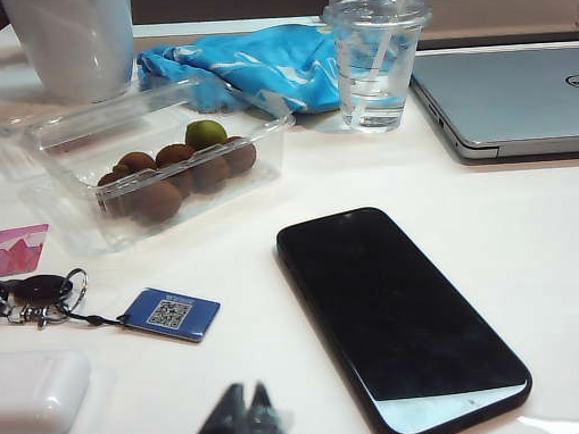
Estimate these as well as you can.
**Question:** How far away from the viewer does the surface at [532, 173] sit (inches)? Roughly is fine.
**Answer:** Somewhere near 16 inches.

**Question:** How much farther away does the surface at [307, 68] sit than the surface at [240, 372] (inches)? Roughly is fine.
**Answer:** Approximately 12 inches.

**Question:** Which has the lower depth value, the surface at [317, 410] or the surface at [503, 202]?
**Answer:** I'd say the surface at [317, 410].

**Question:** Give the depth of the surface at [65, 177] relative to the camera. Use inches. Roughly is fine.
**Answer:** About 13 inches.

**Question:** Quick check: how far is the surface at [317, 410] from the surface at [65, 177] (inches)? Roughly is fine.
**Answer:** About 9 inches, straight-line.

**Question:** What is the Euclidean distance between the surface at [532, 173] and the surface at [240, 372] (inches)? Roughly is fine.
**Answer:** I'd say 11 inches.

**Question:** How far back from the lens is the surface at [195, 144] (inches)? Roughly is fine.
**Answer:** It's roughly 17 inches from the lens.

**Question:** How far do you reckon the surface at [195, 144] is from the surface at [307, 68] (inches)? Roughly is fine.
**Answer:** Approximately 8 inches.

